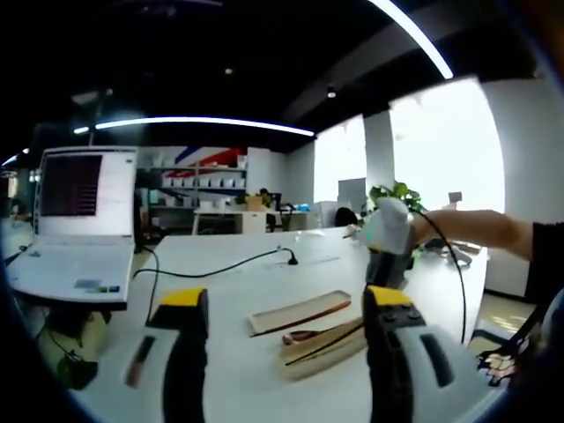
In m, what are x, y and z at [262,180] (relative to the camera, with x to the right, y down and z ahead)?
(-0.766, -0.880, 5.475)

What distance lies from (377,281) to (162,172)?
5.45 m

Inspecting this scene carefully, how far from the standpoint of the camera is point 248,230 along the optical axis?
2.97 metres

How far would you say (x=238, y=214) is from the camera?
10.563ft

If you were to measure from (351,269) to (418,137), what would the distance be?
259.1 centimetres

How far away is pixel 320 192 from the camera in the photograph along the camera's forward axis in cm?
434.3

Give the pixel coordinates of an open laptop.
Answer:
[77, 225]

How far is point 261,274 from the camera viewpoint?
1.755 feet

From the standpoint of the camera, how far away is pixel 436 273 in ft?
1.50

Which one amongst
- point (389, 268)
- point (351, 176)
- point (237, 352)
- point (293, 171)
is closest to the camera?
point (237, 352)

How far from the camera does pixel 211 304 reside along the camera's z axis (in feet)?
1.12

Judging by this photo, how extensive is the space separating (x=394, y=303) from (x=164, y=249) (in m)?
0.85

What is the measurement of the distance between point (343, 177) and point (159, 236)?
416.3 cm

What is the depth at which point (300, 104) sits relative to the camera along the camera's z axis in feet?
10.30

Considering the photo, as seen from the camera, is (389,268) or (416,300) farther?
(416,300)

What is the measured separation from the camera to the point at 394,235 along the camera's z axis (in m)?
0.21

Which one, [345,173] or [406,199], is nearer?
[406,199]

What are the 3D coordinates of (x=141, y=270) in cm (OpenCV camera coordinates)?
(-45.6, 19.2, 41.5)
